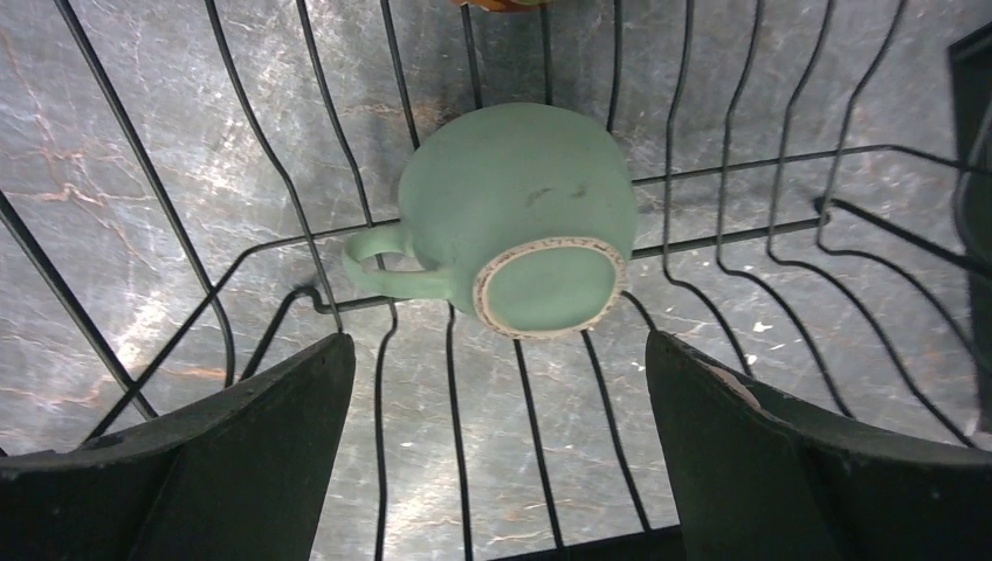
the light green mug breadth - 86 millimetres.
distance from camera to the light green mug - 157 millimetres.
